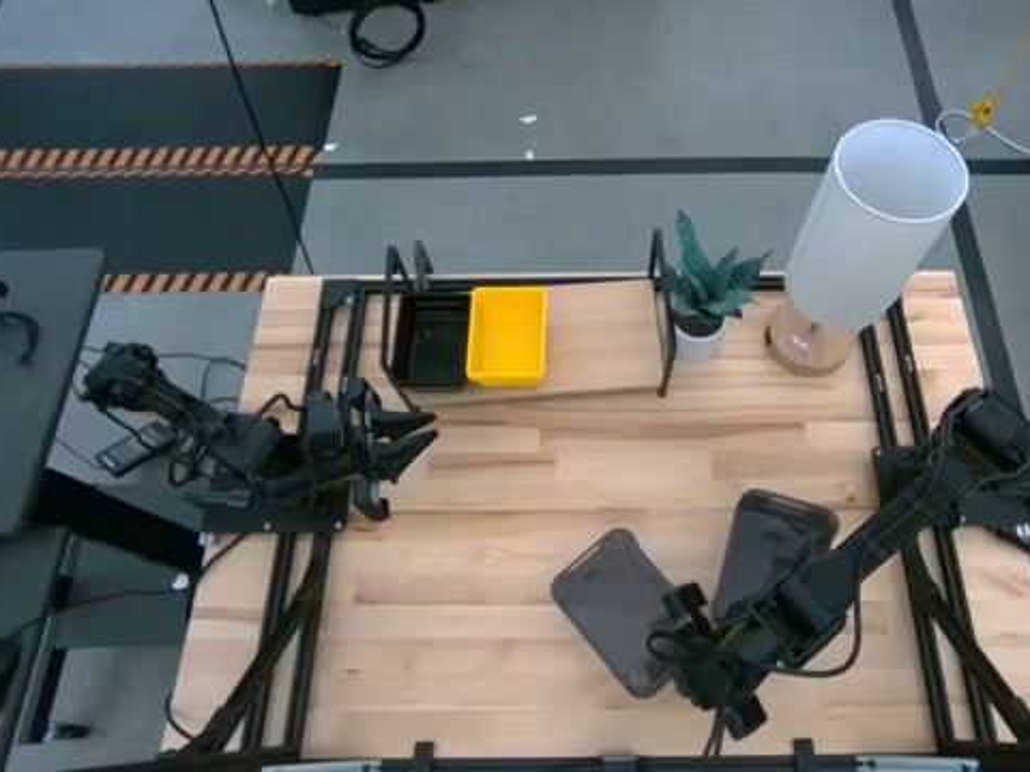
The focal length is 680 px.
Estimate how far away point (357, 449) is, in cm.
80.6
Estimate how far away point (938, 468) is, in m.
0.640
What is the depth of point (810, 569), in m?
0.696
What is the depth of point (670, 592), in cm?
82.8
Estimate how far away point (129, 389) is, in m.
0.829
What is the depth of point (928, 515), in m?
0.646
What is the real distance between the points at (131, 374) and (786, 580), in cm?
80.7
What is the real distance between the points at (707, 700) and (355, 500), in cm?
43.7
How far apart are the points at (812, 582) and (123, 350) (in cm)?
90.2
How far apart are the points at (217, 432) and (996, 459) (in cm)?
80.2
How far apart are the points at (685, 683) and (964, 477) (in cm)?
36.1
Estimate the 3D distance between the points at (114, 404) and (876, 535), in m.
0.926
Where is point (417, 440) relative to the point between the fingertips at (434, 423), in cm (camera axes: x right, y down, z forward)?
-1.5, 1.9, -2.0
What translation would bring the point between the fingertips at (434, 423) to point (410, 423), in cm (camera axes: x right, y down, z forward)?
-3.1, 0.1, 1.0
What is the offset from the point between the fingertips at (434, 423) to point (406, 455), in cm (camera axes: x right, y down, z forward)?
-3.1, 3.7, -0.9
